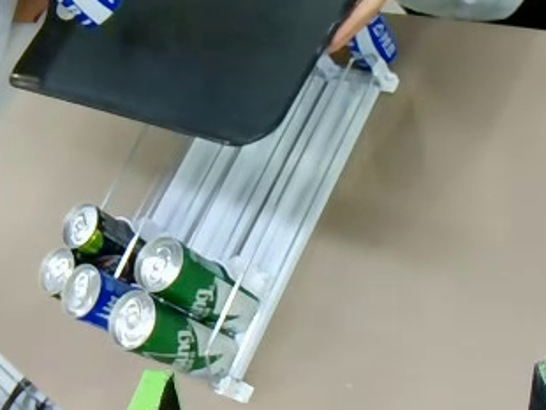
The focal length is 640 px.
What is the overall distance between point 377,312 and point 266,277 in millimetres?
125

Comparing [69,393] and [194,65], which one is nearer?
[194,65]

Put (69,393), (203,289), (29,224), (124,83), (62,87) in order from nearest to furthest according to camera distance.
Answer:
(203,289) → (124,83) → (62,87) → (69,393) → (29,224)

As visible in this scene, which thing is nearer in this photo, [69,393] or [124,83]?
[124,83]

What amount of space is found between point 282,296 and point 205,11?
29.1 centimetres

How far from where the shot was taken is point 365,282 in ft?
1.98

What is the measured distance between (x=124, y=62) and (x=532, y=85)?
1.364 feet

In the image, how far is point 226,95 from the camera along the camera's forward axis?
53.2 cm

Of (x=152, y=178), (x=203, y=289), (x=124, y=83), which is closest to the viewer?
(x=203, y=289)

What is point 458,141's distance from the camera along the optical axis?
0.62 m

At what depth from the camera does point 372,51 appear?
0.68 meters

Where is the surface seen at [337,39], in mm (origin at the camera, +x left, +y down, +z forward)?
(-48, -129, 486)

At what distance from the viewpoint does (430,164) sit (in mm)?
621

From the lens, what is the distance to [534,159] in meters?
0.57

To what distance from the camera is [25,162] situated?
0.99 m

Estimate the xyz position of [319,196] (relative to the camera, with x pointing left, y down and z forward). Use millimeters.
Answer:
(-48, -9, 666)

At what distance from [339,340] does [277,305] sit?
80mm

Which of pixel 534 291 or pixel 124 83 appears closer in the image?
pixel 534 291

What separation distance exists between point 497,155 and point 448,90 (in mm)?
99

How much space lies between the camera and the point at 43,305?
82.3cm

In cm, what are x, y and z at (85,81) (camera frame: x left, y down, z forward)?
(20.1, -12.8, 65.4)

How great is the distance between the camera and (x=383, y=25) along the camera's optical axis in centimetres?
67.1

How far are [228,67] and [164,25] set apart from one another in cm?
12.2
